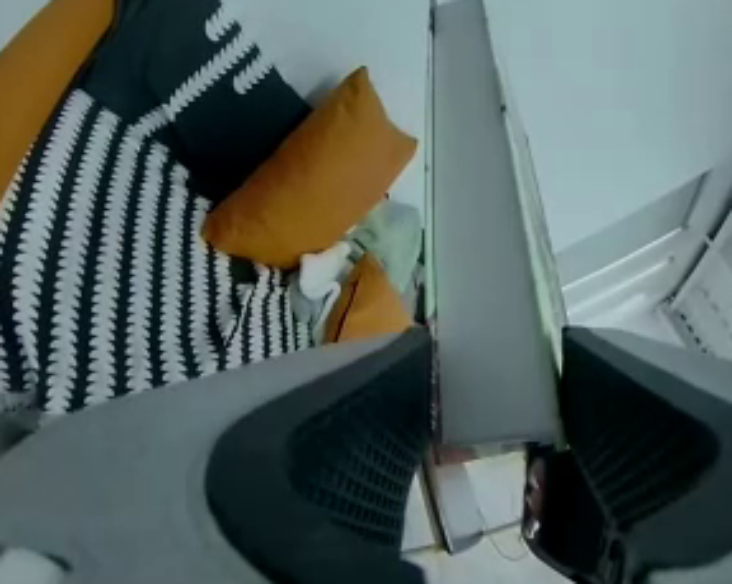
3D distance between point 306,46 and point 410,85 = 0.265 metres
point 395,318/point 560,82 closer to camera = Point 560,82
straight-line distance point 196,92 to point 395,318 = 0.800 metres
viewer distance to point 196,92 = 0.768 metres
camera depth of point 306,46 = 0.748 metres
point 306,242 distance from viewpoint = 1.027 metres
